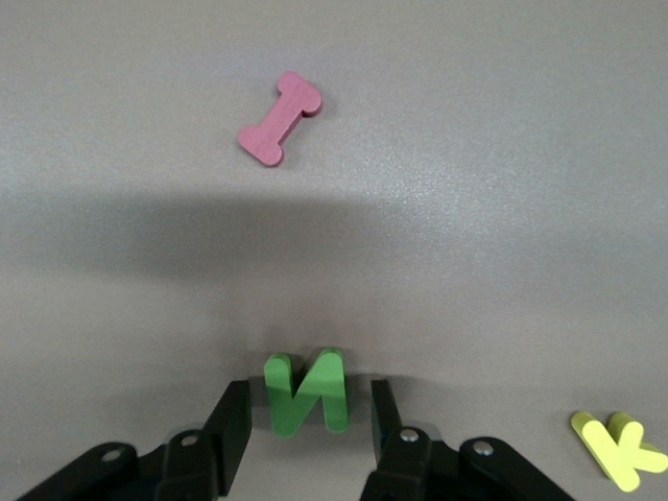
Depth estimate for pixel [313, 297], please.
15.5 cm.
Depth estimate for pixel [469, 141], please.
15.0 cm.
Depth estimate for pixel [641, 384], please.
15.9 cm.
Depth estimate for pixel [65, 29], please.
14.5 cm.
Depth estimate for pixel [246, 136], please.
14.2 cm.
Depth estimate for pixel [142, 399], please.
15.7 cm.
